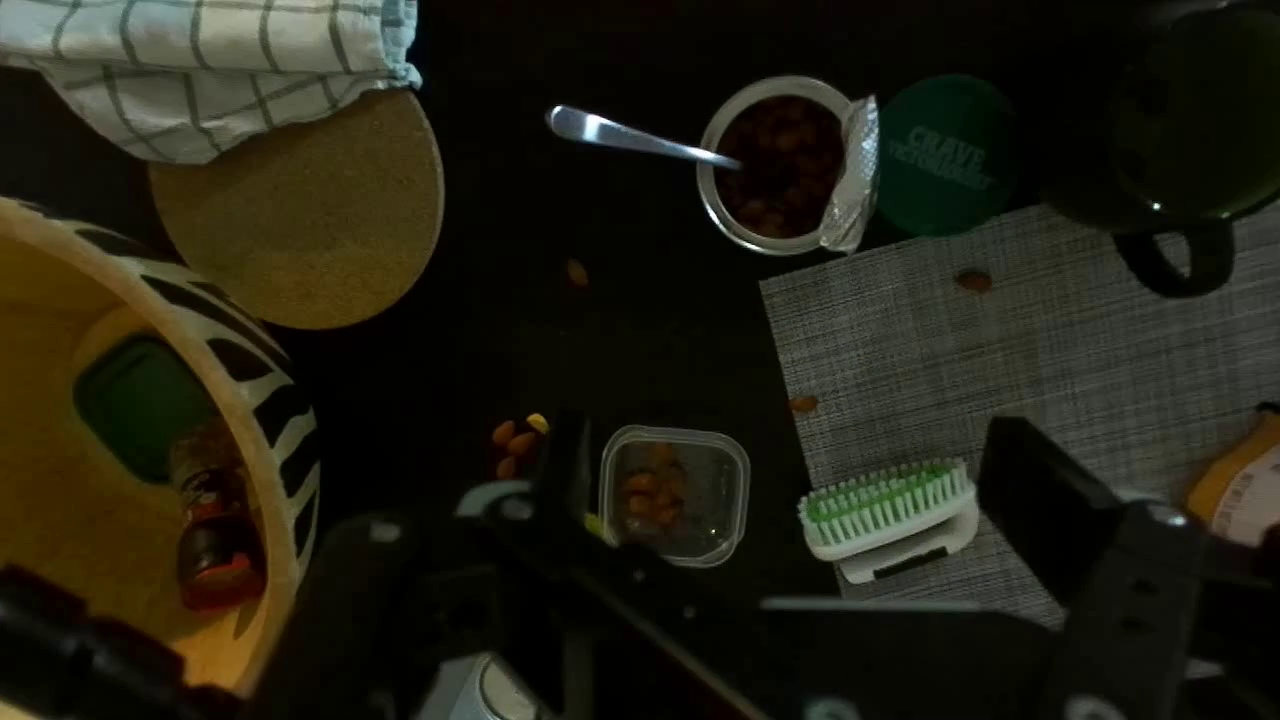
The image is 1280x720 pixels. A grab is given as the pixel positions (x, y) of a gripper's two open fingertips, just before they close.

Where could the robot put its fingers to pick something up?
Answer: [[693, 118], [770, 267]]

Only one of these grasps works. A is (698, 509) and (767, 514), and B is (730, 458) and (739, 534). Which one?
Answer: A

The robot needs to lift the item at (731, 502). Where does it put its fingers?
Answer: [[710, 494], [762, 505]]

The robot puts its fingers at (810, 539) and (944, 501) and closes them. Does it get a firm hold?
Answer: No

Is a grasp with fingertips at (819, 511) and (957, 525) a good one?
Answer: No

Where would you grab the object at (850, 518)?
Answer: [[867, 459], [906, 575]]

